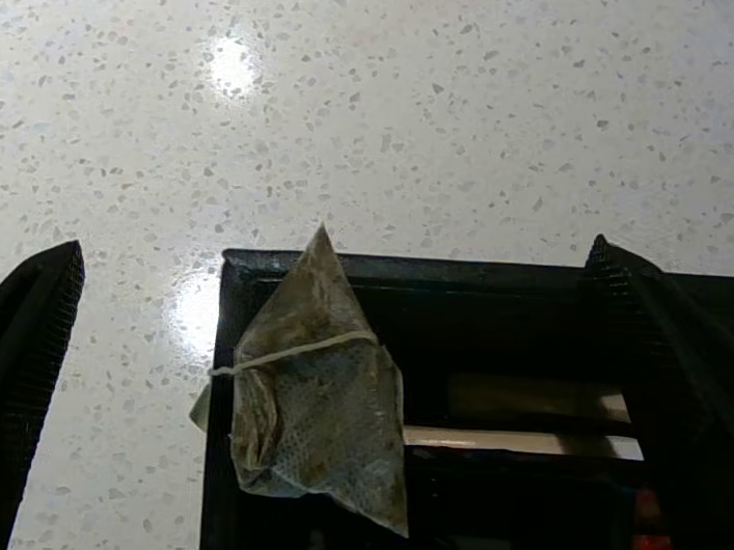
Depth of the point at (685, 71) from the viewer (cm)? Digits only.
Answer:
26
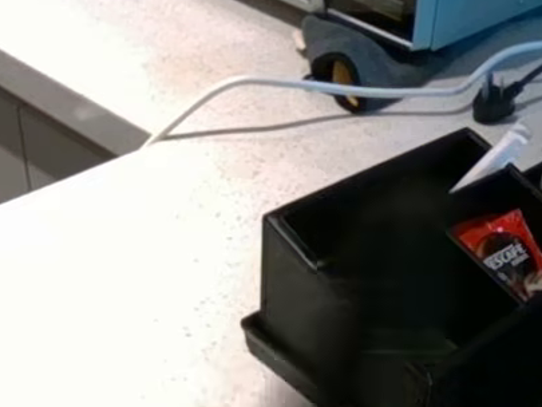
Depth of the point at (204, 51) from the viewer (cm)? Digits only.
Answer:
78
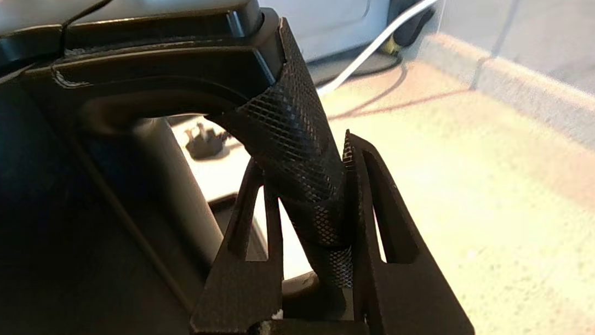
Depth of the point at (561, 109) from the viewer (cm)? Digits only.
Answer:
41
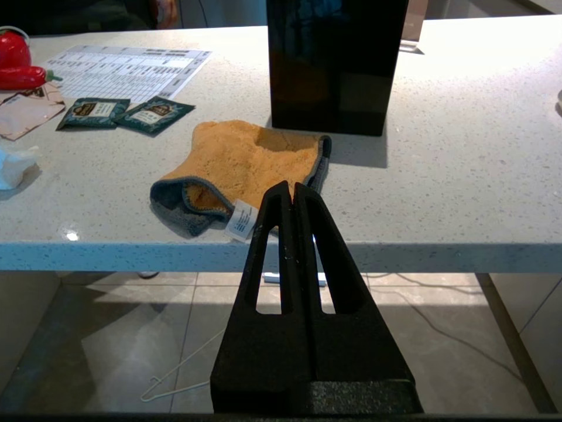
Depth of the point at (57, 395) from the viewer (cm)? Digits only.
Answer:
114
